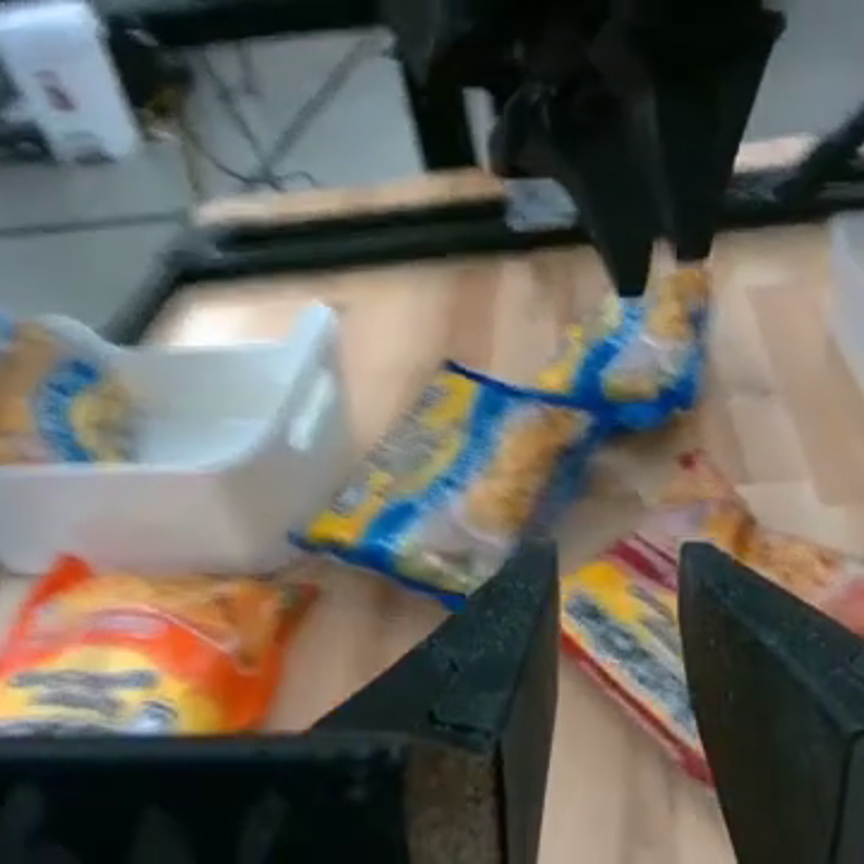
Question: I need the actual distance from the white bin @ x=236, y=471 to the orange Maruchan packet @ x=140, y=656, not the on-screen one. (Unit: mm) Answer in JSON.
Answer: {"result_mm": 83}

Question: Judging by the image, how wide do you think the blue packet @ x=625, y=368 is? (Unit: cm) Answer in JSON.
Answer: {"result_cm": 8.9}

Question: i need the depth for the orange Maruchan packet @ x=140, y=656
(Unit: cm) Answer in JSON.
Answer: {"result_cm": 31.2}

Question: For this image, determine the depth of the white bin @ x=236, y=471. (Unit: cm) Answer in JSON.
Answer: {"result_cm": 33.8}

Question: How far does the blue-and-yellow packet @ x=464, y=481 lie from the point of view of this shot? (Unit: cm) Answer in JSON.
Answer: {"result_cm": 38.1}

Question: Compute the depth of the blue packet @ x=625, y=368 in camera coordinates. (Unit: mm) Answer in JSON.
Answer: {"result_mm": 427}

